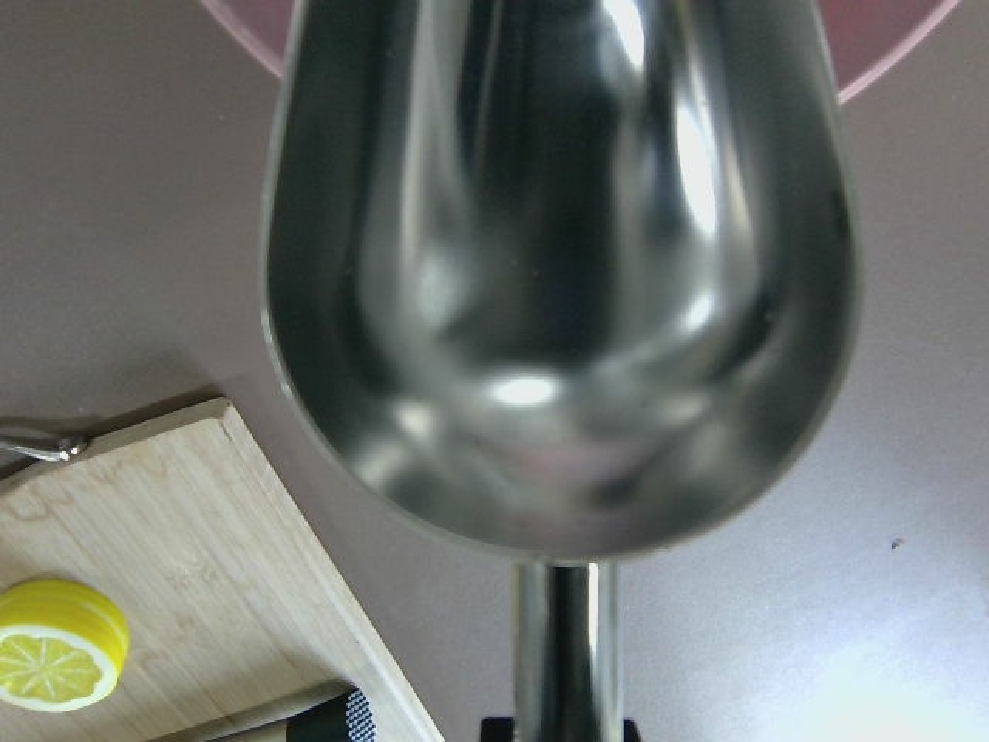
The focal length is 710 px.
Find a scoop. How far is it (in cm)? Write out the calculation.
Location: (561, 274)
Edges: (280, 371), (839, 371)
Size in the image = 839 - 280 = 559 px
True size ≈ 9.6 cm
Distance = focal length × true size / size in the image = 710 × 9.6 / 559 = 12.2 cm
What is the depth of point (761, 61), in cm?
12.5
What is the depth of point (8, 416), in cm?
28.7
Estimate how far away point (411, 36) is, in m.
0.127
